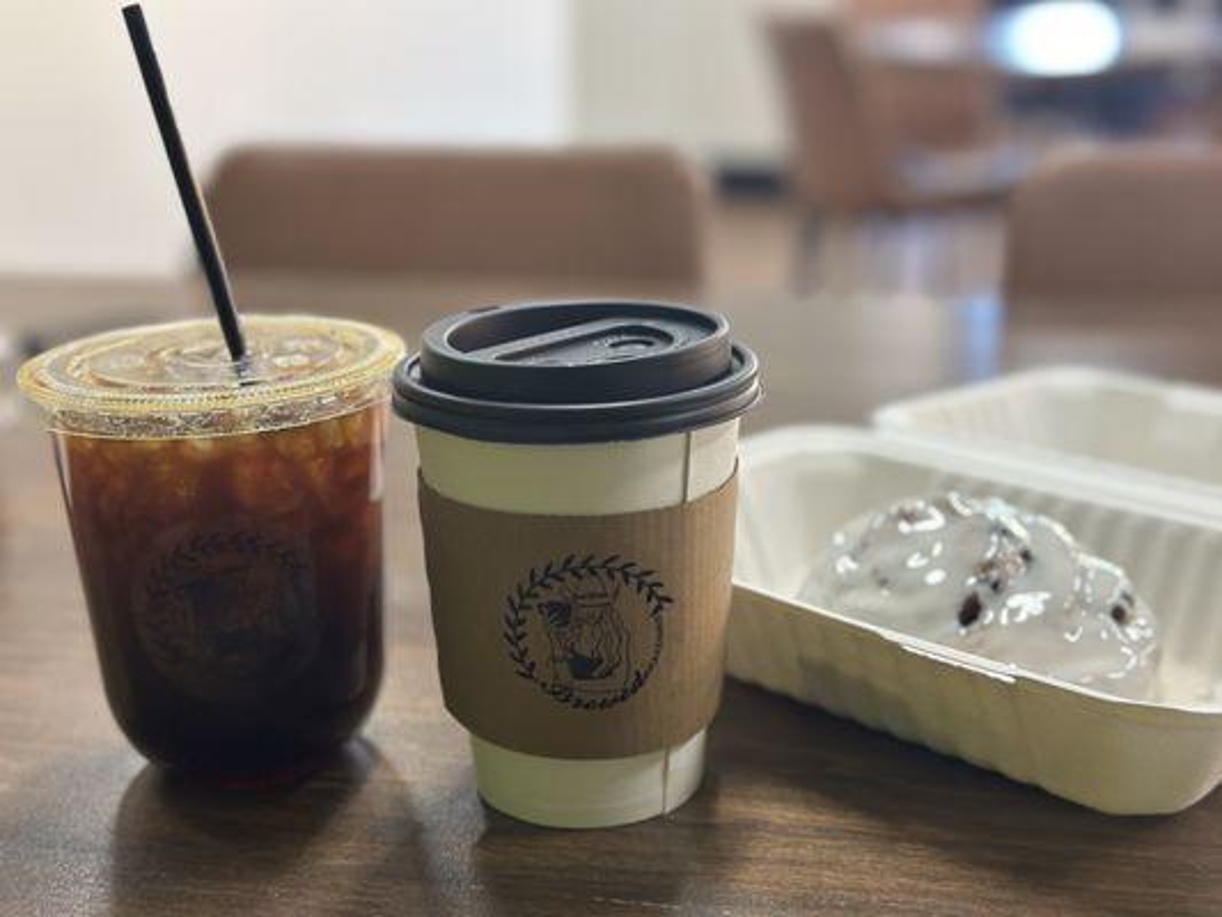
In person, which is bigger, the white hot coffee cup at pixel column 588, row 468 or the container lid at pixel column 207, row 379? white hot coffee cup
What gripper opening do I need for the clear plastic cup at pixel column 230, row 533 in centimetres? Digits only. 7.9
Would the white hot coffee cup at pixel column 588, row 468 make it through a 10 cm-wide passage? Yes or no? Yes
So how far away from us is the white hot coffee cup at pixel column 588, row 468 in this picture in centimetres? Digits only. 51.9
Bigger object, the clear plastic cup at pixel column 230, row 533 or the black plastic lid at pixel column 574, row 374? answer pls clear plastic cup
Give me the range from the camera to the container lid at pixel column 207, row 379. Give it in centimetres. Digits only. 55.4
